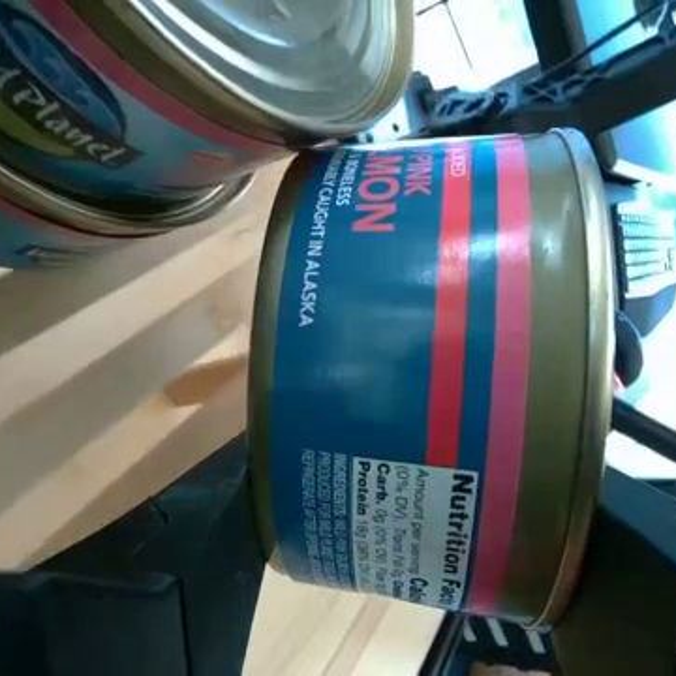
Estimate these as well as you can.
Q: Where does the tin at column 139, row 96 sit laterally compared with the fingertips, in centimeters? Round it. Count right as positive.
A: -3
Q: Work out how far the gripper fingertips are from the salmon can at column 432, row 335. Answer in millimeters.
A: 45
